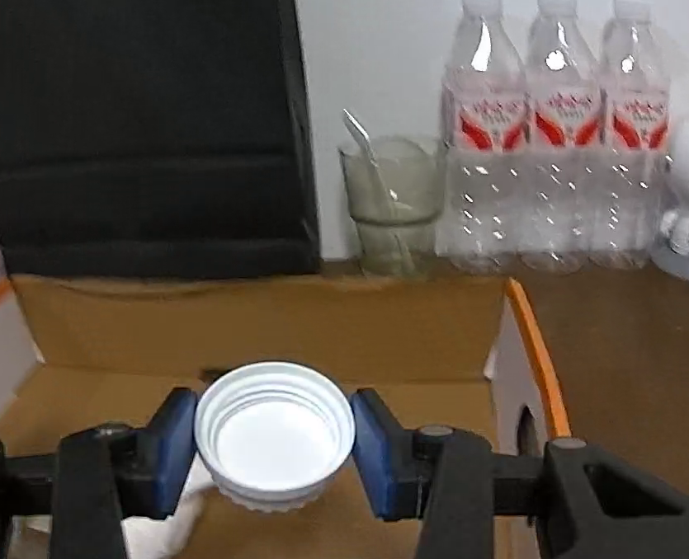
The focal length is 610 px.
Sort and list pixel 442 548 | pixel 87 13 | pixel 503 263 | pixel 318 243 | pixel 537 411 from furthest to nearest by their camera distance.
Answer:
pixel 503 263, pixel 318 243, pixel 87 13, pixel 537 411, pixel 442 548

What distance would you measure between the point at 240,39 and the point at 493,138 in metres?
0.20

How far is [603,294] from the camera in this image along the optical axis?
46.4 cm

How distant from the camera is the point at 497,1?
0.42 meters

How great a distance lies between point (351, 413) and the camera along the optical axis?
0.12 meters

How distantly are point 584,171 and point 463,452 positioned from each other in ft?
1.39

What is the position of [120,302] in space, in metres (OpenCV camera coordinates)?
(-0.141, 0.015, 0.370)

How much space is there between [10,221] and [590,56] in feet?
1.57

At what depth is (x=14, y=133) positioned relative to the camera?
0.41 m

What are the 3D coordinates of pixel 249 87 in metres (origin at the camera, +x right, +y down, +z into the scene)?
(-0.061, -0.125, 0.385)

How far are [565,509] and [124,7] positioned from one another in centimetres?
41.1

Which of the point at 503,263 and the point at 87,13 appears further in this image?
the point at 503,263

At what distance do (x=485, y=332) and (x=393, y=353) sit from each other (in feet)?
0.19

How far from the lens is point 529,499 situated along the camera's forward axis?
0.09 metres

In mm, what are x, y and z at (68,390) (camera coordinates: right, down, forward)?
(-183, 76, 377)

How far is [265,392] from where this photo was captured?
12.9 centimetres

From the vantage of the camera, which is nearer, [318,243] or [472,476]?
[472,476]

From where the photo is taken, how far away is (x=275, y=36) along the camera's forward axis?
1.201 feet

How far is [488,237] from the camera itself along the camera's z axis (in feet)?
1.65

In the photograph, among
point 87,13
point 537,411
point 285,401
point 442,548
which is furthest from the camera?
point 87,13

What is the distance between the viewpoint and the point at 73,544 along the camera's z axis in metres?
0.06

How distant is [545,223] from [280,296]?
254 mm
